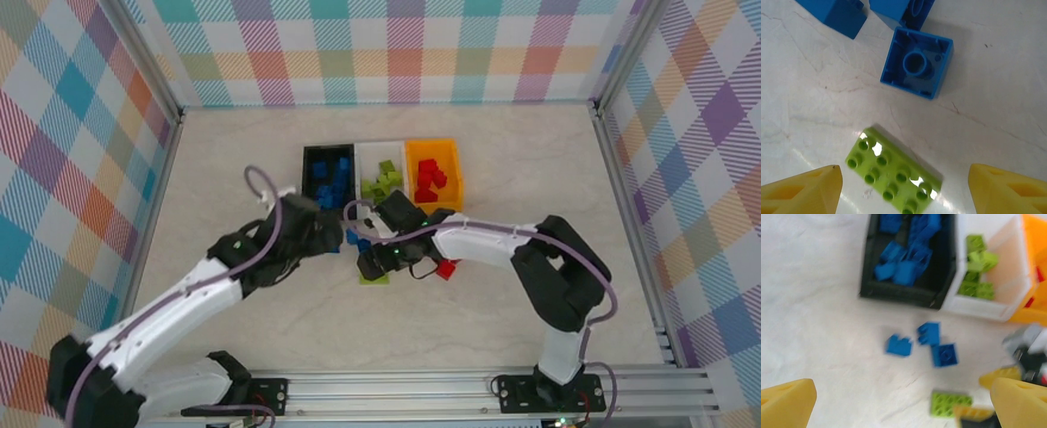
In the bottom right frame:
Tell me the horizontal and vertical moves to align the end effector with the green plate at pixel (949, 403).
Right: 68 millimetres and down: 142 millimetres.

The green plate at pixel (949, 403) — how far ahead of the fingertips along the approach axis?
Around 104 millimetres.

Can you tell me the distance from the gripper's fingers to the black bin at pixel (904, 296)?
Around 166 millimetres.

